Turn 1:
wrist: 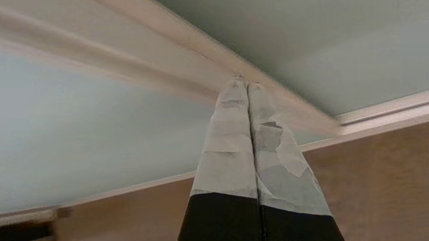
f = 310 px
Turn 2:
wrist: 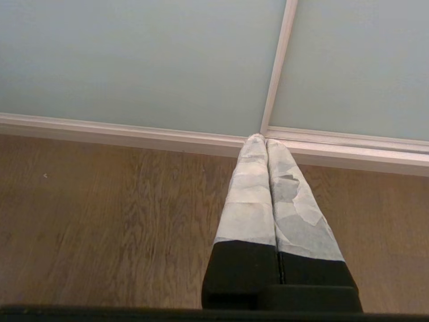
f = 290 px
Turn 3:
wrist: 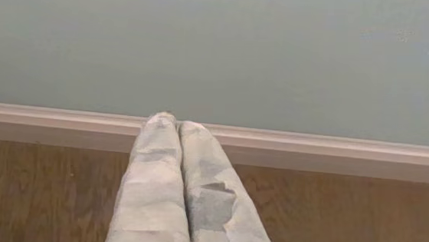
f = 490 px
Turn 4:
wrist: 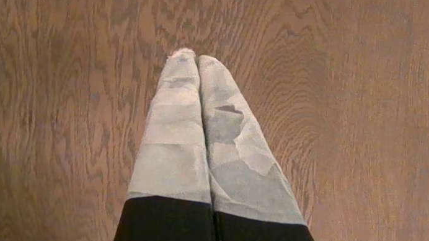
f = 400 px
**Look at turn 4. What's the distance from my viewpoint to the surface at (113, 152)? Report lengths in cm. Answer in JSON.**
{"result_cm": 58.9}

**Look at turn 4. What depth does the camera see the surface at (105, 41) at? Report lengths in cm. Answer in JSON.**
{"result_cm": 57.9}

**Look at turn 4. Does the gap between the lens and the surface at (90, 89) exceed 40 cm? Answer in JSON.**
{"result": true}

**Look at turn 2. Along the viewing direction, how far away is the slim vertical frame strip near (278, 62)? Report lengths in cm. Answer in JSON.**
{"result_cm": 49.6}

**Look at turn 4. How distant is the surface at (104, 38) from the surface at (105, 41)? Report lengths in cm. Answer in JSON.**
{"result_cm": 0.4}

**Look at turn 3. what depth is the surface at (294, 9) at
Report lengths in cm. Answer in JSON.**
{"result_cm": 56.2}

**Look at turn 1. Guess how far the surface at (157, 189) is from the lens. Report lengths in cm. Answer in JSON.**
{"result_cm": 93.8}

